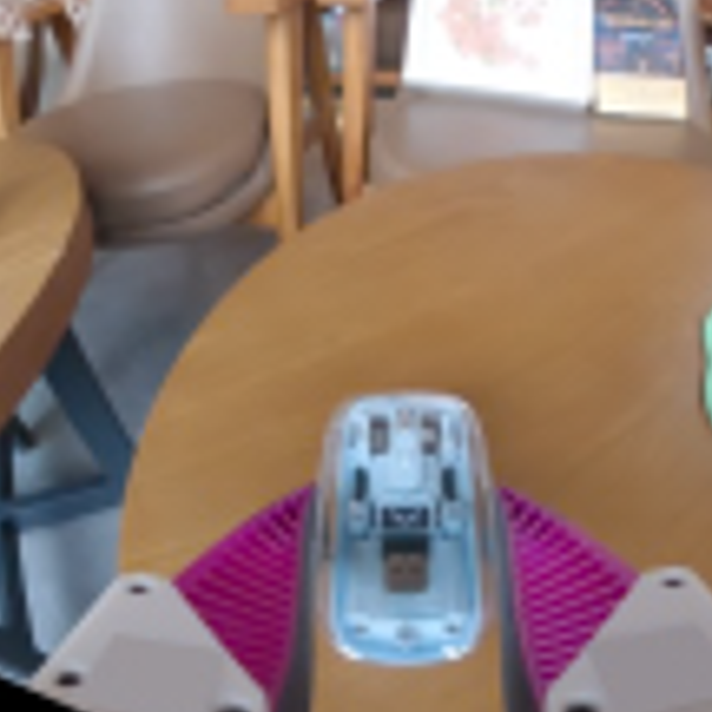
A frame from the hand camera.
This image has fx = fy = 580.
Q1. Is the point at 121,299 further away from the camera than the point at 3,359? Answer yes or no.
A1. Yes

Q2. Say how far the point at 418,346 is from the point at 590,491. [meters] Reply in plain English.
A2. In the real scene, the point at 418,346 and the point at 590,491 are separated by 0.121 m, point to point.

Q3. Any idea how far the point at 121,299 is from the point at 464,16 (meters)? Reply in plain English.
A3. The distance of the point at 121,299 from the point at 464,16 is about 0.930 m.

Q4. What's the depth of the point at 590,491 in this frame (meters)? Reply in plain English.
A4. From the viewpoint of this photo, the point at 590,491 is 0.242 m away.

Q5. depth from camera for the point at 42,187
[meters] Reply in plain English.
A5. The point at 42,187 is at a depth of 0.471 m.

Q6. Estimate the camera's range to the point at 464,16. [meters] Reply in plain English.
A6. The photo places the point at 464,16 at a depth of 0.777 m.

